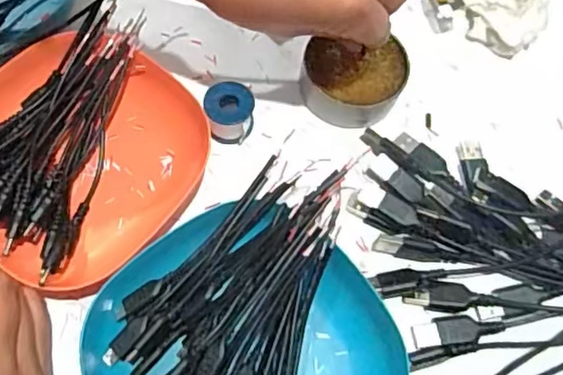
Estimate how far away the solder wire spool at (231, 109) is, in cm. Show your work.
Opposite edges: (228, 81), (228, 144)
Physical size ≈ 3.9 cm
Size in pixels = 144 - 81 = 63 px
Focal length ≈ 600 px
Distance from the camera = focal length × physical size / size in pixels = 600 × 3.9 / 63 = 37.1 cm
